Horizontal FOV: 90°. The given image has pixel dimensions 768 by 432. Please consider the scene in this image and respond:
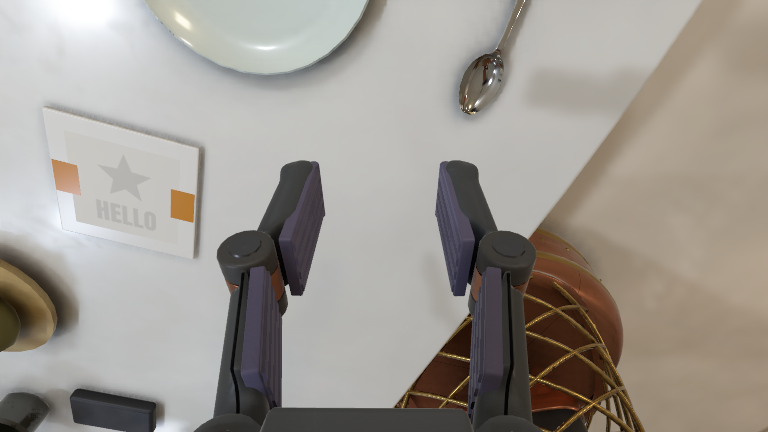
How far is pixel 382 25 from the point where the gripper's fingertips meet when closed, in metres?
0.19

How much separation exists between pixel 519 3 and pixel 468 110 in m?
0.08

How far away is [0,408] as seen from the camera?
1.536 feet

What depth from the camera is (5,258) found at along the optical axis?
38.0cm

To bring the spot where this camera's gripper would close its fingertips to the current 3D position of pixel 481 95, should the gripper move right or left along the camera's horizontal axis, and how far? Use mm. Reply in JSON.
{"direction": "right", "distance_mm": 75}

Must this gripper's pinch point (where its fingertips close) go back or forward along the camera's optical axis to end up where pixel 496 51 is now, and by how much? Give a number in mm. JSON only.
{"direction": "forward", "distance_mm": 128}

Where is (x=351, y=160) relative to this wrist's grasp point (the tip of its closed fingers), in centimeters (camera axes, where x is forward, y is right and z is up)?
(18.5, -2.6, 4.4)

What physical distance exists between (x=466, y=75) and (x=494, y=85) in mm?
23

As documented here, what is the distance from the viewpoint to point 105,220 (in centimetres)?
34.9

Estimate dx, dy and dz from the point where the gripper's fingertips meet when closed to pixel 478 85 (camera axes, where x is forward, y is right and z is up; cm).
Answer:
(15.0, 7.3, 9.6)

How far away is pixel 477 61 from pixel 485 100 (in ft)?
0.10

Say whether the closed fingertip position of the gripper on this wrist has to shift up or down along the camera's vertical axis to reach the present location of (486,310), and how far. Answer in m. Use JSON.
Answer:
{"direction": "down", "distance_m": 0.024}

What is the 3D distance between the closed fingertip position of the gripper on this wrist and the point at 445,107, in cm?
18.8

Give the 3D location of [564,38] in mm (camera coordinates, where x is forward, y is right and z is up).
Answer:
(272, 128, 126)

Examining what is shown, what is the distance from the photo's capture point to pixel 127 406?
483 mm

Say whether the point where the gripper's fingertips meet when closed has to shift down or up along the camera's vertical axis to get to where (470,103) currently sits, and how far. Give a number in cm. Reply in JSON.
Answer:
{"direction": "up", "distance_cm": 8.3}

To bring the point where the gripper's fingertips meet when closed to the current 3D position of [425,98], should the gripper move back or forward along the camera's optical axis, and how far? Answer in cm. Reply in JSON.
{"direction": "forward", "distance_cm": 15.8}

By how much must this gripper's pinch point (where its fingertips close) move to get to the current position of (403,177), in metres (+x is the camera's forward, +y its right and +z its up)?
(0.193, 0.019, 0.031)

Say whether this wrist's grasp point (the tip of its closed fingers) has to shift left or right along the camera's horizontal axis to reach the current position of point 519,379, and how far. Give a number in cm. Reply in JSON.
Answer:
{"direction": "right", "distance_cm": 3.0}

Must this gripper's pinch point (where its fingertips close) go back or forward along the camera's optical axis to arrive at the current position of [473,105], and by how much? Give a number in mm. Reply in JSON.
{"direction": "forward", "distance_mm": 155}
